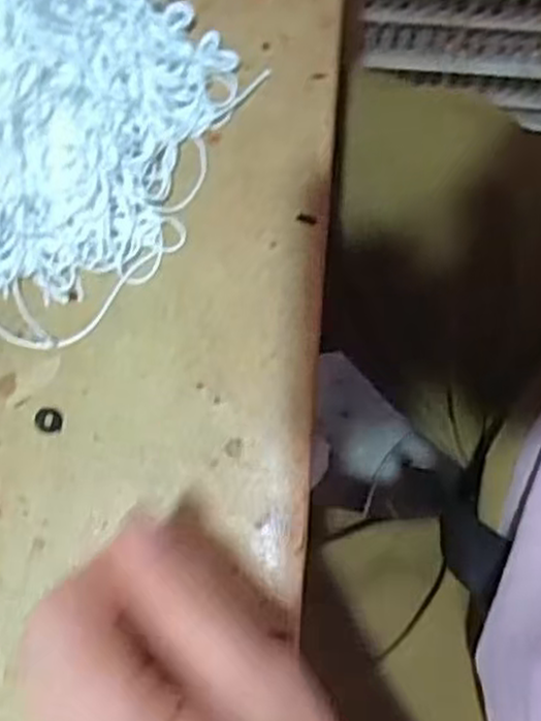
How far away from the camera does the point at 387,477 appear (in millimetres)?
1090

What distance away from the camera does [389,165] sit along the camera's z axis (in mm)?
493

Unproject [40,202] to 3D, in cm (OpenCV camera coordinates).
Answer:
(-8.8, -5.9, 30.6)

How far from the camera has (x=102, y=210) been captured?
31.3 cm

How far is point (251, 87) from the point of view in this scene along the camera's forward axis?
330 mm

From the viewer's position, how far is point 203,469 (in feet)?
0.98

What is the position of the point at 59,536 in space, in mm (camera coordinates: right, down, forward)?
(-80, 67, 296)

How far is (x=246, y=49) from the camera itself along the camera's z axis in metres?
0.33

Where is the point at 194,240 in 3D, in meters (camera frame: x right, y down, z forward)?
(-0.031, -0.046, 0.319)

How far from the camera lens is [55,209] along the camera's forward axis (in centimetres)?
30.8

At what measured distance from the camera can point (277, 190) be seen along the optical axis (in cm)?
32.0

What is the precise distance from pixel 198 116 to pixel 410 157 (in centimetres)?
19.9

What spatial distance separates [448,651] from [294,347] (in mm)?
199

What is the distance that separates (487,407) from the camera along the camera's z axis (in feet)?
1.57
